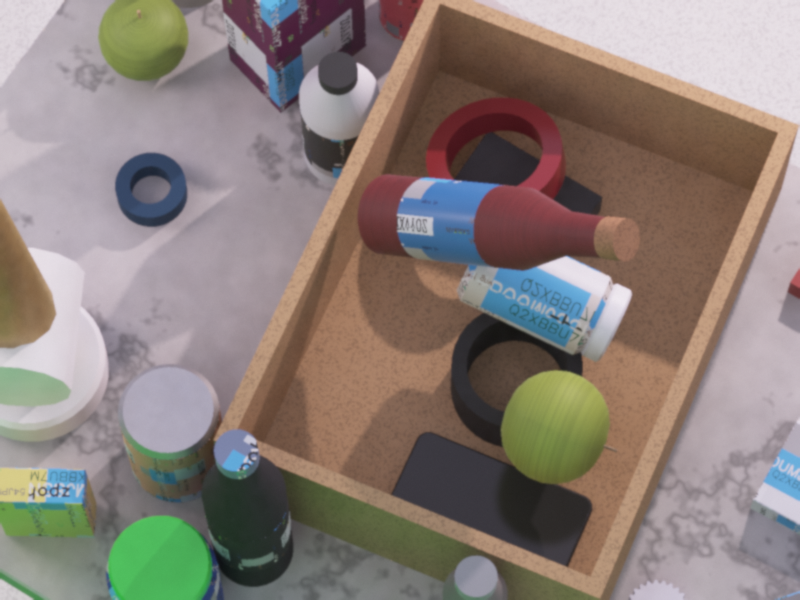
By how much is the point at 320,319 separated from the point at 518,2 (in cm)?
105.3

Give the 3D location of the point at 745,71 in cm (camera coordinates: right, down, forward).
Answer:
(37.5, -24.8, 326.3)

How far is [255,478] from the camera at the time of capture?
81.55 inches

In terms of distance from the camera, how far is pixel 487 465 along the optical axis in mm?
2270

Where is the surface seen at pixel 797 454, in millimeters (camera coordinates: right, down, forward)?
(299, 116, 2260)

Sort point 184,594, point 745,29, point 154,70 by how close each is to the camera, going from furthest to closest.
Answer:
point 745,29 → point 154,70 → point 184,594

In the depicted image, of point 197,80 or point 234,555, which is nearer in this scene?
point 234,555

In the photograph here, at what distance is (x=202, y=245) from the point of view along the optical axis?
2350 millimetres

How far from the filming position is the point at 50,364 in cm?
217.7

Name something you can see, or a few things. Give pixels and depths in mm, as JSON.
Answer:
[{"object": "jar", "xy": [551, 303], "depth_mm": 2208}]

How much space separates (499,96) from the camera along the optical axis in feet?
7.848

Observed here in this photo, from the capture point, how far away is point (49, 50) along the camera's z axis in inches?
95.01

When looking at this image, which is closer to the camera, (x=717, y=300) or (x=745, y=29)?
(x=717, y=300)

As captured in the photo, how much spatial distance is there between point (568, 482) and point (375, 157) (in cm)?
28.6

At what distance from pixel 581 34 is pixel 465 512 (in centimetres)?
112.8

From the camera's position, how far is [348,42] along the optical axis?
7.807ft

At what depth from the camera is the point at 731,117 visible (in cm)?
226.0

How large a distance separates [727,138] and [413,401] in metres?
0.313
